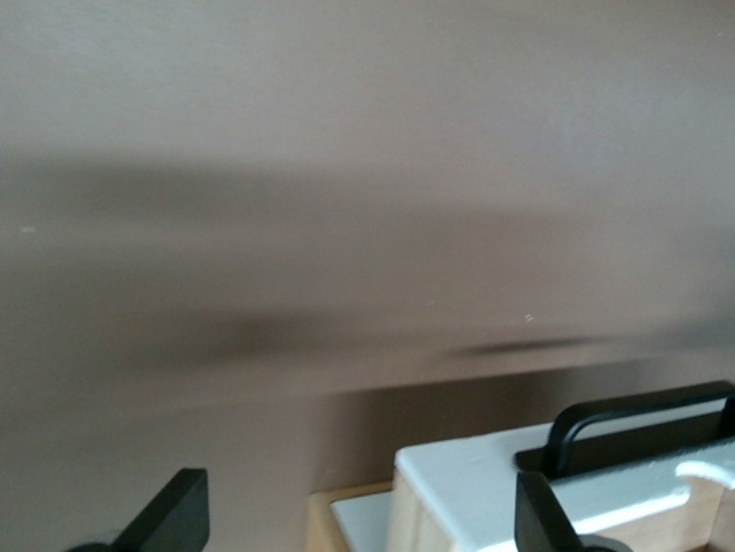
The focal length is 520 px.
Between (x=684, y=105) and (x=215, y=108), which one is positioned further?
(x=684, y=105)

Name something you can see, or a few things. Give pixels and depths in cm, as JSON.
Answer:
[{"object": "panel", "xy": [501, 481], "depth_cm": 27.6}]

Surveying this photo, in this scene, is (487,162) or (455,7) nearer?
(455,7)

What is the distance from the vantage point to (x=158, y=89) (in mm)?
294

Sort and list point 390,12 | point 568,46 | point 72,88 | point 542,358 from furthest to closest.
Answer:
point 542,358
point 568,46
point 390,12
point 72,88

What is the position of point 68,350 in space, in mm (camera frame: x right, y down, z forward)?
(-177, 44, 317)

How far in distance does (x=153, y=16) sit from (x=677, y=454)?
393mm

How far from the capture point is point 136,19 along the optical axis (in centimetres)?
28.1

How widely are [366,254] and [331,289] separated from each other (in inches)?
1.38

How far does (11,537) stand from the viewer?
336mm

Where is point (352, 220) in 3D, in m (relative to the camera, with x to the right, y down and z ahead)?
(-0.010, -0.038, 0.360)

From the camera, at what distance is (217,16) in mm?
295

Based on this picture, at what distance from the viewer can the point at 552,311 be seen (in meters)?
0.46

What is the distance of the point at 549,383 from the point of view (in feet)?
1.59

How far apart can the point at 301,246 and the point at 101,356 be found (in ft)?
0.46

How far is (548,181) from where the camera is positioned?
41.4cm

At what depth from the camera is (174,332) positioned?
0.34m

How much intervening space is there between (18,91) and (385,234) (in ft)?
0.73
